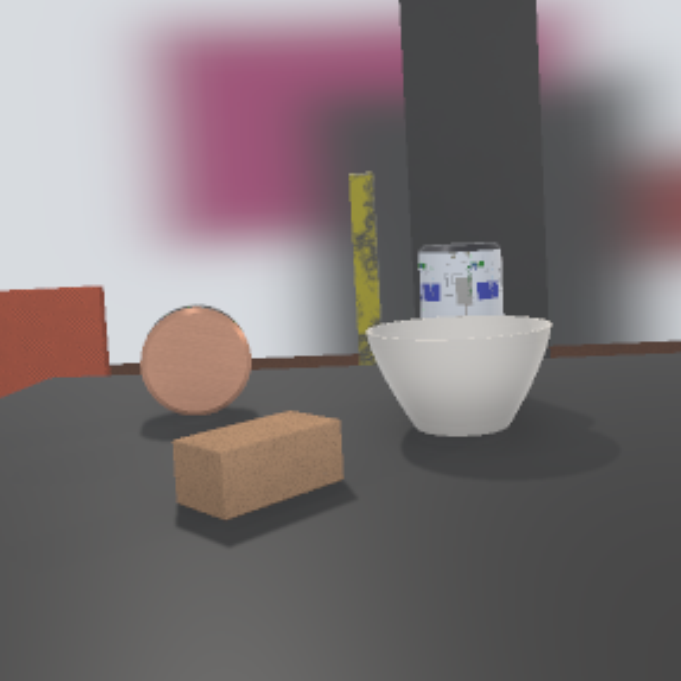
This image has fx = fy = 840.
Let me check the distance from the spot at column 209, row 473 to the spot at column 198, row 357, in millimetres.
239 mm

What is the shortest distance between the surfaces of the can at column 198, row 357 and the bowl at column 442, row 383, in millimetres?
114 mm

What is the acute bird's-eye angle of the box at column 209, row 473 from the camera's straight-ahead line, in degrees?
47°

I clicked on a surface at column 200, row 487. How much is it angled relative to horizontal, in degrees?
90°

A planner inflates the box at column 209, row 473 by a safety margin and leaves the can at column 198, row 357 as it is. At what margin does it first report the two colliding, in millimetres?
166 mm

